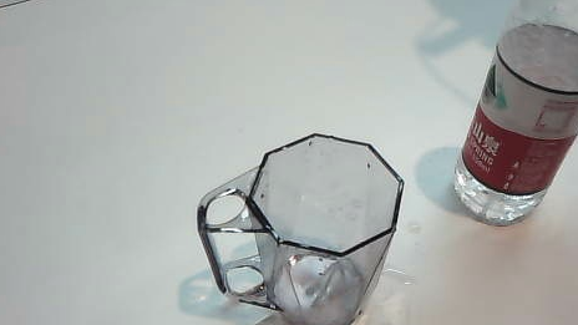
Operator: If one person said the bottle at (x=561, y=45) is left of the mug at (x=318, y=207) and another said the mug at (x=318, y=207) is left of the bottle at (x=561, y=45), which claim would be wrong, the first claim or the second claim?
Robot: The first claim
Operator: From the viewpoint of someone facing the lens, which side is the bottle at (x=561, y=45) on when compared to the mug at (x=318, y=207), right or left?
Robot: Left
